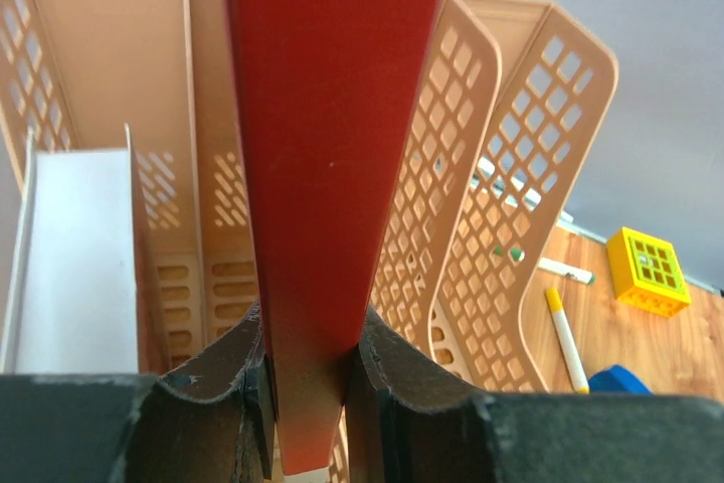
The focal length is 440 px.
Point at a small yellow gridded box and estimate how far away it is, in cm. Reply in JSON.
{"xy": [650, 284], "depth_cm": 48.7}
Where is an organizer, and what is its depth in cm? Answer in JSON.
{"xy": [89, 69], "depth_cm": 26.5}
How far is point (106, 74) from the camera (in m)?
0.27
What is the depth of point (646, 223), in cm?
60.5
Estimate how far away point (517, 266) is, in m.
0.34
